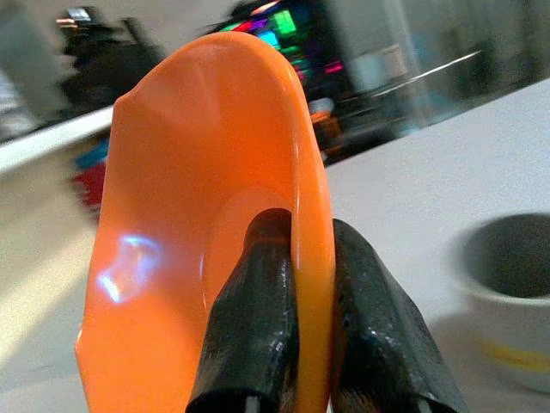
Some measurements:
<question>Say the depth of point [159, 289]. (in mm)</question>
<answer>~193 millimetres.</answer>
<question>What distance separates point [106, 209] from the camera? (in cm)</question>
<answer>~19.4 centimetres.</answer>
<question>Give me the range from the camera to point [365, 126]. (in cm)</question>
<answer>~78.6 centimetres.</answer>
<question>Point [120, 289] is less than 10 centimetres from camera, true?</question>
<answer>No.</answer>
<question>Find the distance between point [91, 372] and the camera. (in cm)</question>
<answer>~17.9 centimetres.</answer>
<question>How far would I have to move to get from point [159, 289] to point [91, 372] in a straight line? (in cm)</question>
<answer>~5.2 centimetres.</answer>
